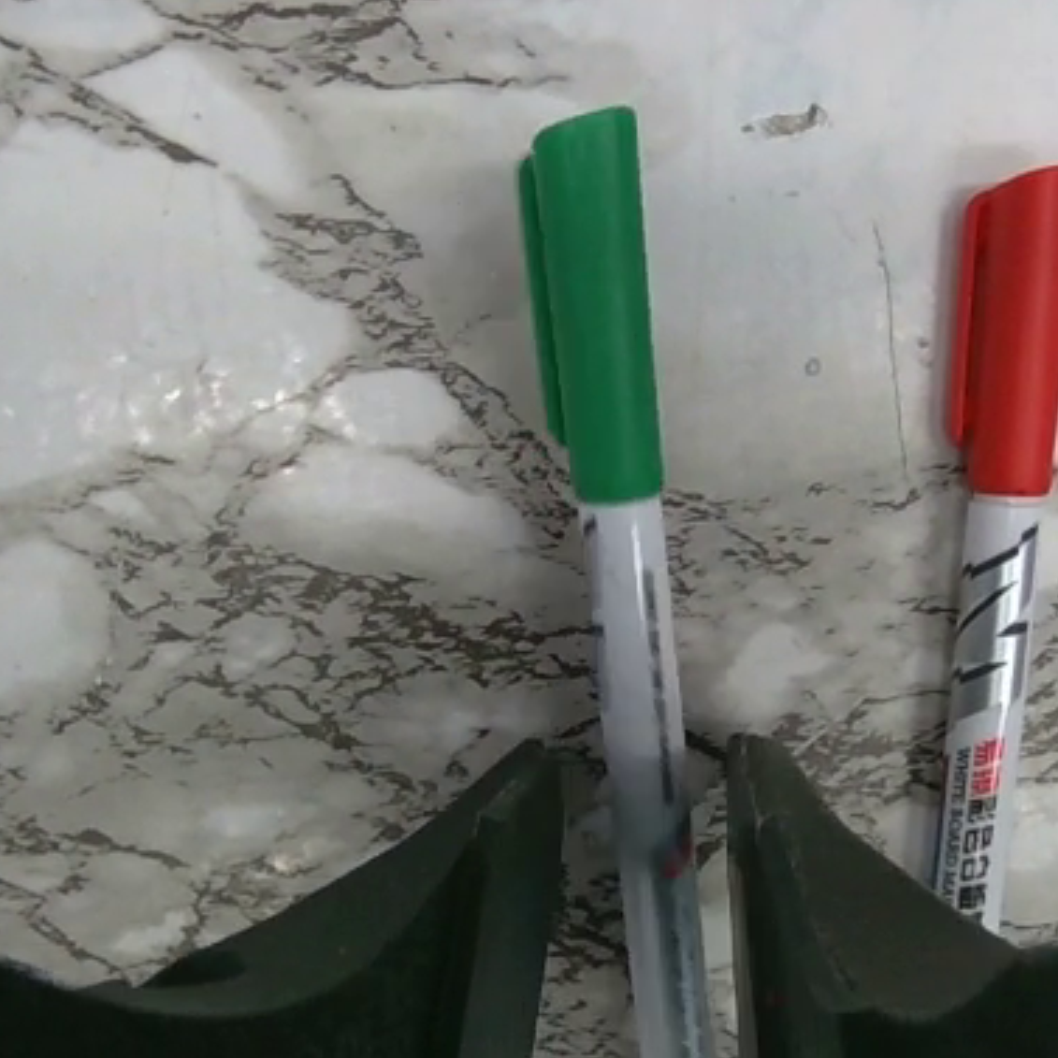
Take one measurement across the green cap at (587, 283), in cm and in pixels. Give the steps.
Actual span ≈ 4.1 cm
Opposite edges: (574, 119), (605, 502)
Span in pixels = √((605 − 574)² + (502 − 119)²) = 384 px
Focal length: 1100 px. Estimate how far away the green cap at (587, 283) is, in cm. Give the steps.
Depth = focal length × actual span ÷ span in pixels = 1100 × 4.1 ÷ 384 = 11.7 cm
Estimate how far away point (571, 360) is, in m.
0.122
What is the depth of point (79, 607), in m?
0.138
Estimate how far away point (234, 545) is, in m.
0.140
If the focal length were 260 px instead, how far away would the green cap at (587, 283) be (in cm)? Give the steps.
Depth = focal length × actual span ÷ span in pixels = 260 × 4.1 ÷ 384 = 2.8 cm
